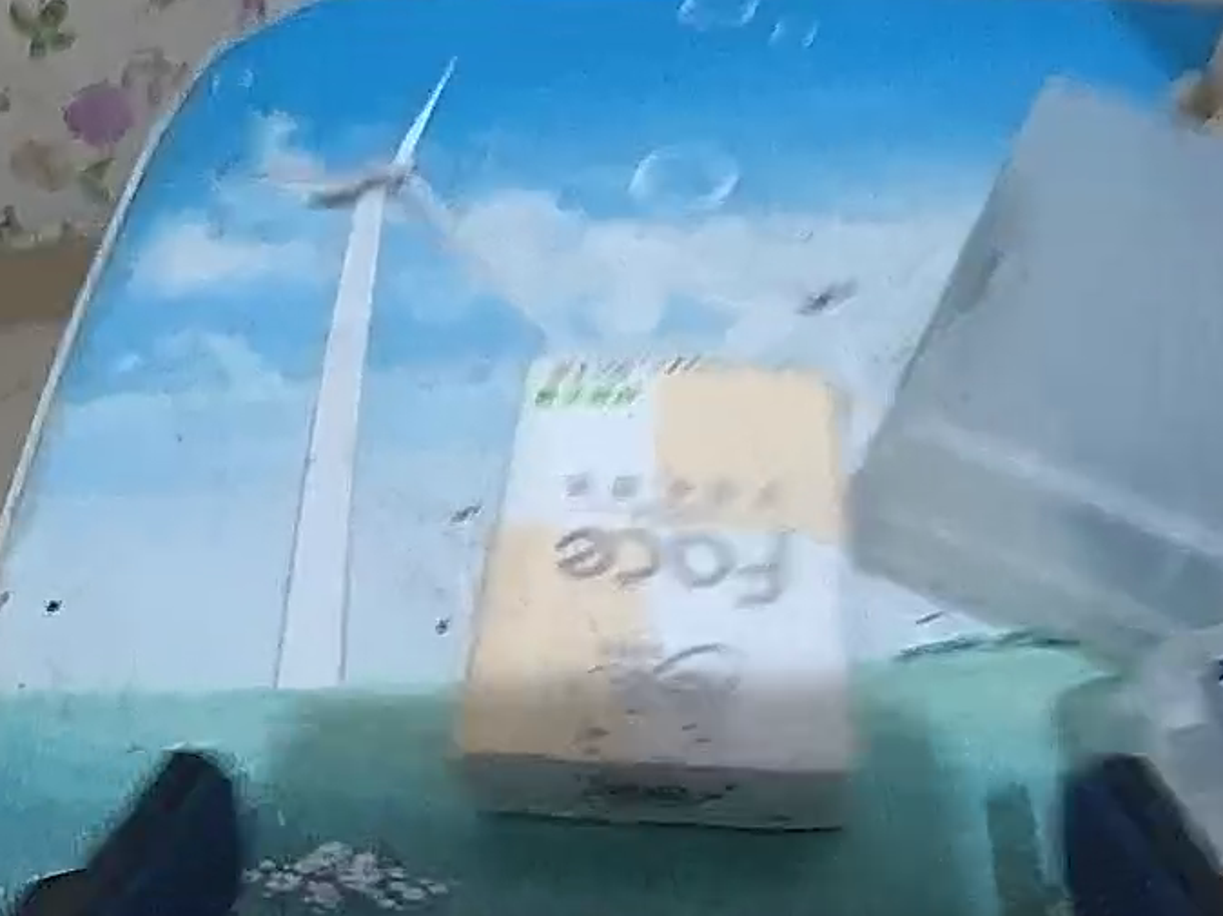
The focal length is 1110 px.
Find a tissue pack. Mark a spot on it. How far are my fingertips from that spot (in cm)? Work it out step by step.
Where the fingertips would meet: pixel (640, 746), depth: about 13.1 cm
Tissue pack: pixel (659, 606), depth: about 13.1 cm
Ahead = object depth - fingertip depth = 13.1 - 13.1 = 0.0 cm
Right of the fingertips: about 0.2 cm
Down from the fingertips: about -1.7 cm
Distance = sqrt(ahead^2 + right^2 + down^2) = sqrt(0.0^2 + 0.2^2 + (-1.7)^2) = 1.7 cm
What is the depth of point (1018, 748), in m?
0.143
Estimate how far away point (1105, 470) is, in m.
0.138
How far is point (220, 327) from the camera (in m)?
0.195
